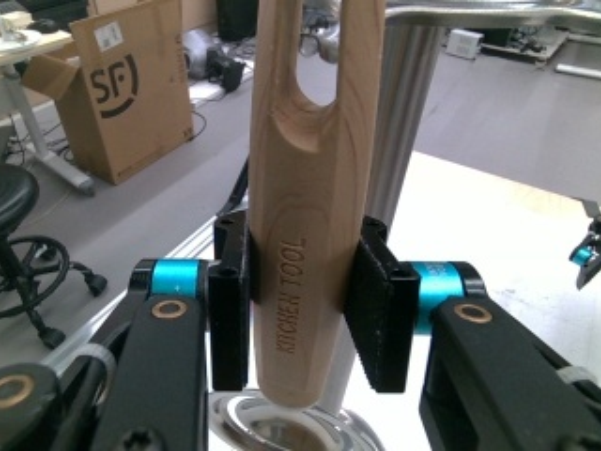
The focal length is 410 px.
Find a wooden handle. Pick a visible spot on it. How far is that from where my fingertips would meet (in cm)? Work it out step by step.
Where the fingertips would meet: at (292, 252), depth: about 11.4 cm
Wooden handle: at (310, 149), depth: about 7.7 cm
Forward = object depth - fingertip depth = 7.7 - 11.4 = -3.7 cm
Right of the fingertips: about 0.0 cm
Down from the fingertips: about -2.2 cm
Total distance = sqrt(forward^2 + right^2 + down^2) = sqrt((-3.7)^2 + 0.0^2 + (-2.2)^2) = 4.3 cm
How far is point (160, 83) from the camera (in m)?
1.770
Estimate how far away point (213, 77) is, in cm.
249.2
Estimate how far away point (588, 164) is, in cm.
183.6
